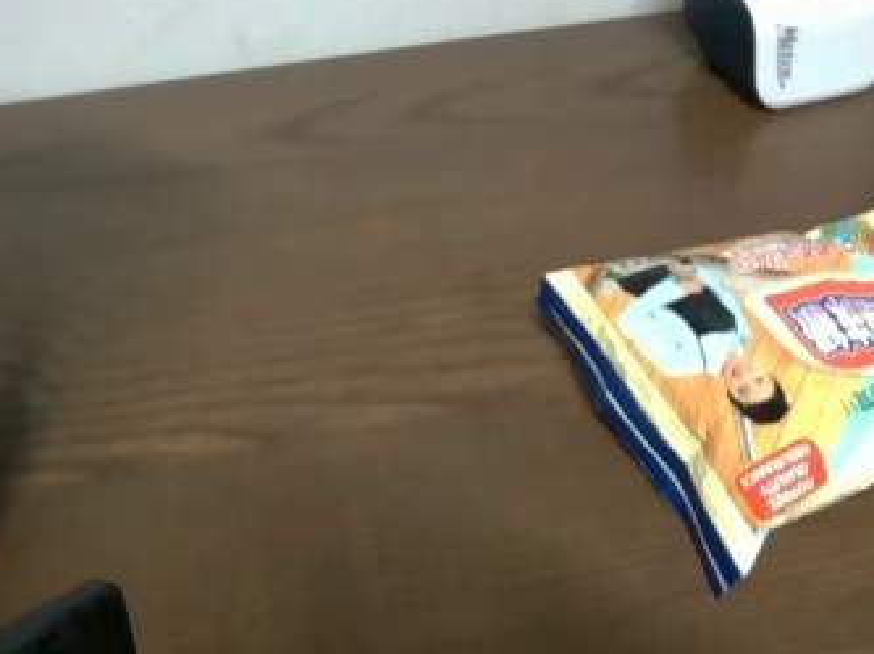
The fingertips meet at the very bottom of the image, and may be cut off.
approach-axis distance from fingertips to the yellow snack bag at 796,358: 0.18 m
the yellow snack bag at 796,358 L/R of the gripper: right
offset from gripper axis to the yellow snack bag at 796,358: right 0.09 m, then down 0.06 m
